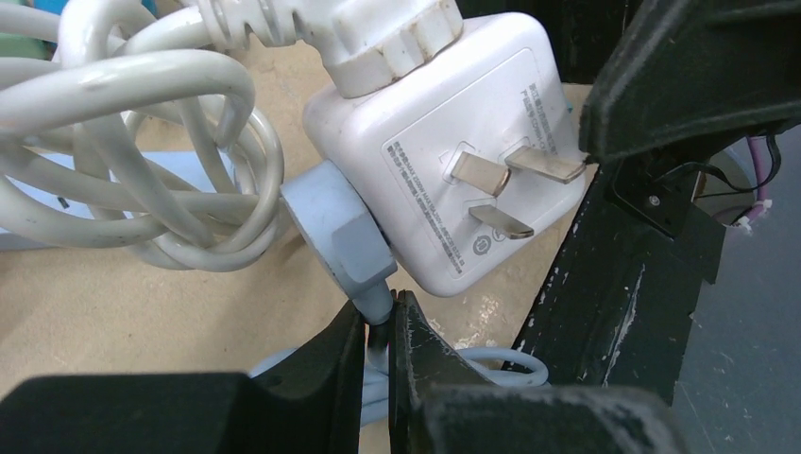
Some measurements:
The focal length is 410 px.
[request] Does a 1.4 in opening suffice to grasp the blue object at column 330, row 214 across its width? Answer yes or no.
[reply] yes
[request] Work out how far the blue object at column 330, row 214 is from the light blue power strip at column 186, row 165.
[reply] ~7 in
